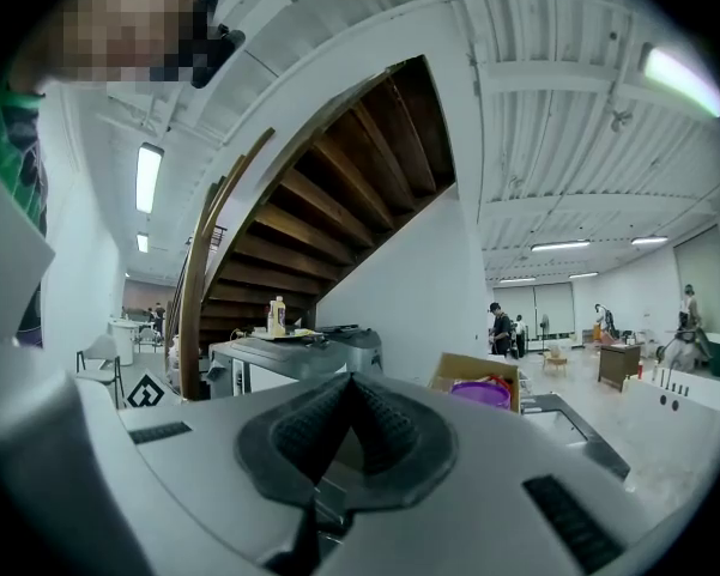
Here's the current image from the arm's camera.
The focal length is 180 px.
### Which is farther from the spot the photo was taken from, pixel x=326, y=308 or pixel x=503, y=365?
pixel x=326, y=308

### What's the z-distance of pixel x=264, y=301 from the camera (millimeters)?
1761

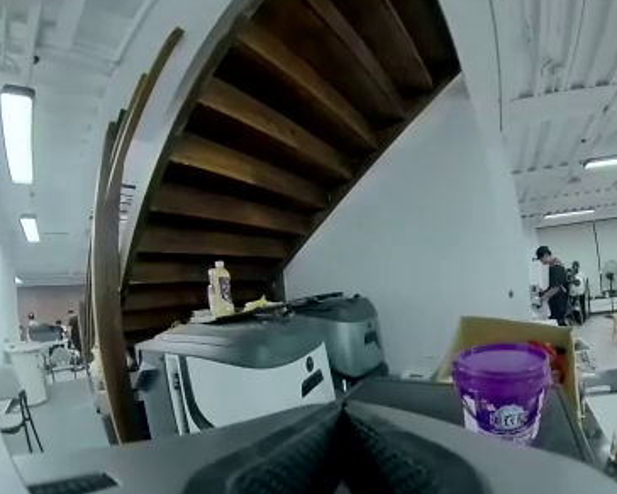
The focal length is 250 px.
### Which is farther from the spot the photo was taken from, pixel x=266, y=292 or pixel x=346, y=291?
pixel x=266, y=292

### What's the z-distance of pixel x=455, y=247 from the camera (millimeters)?
1426

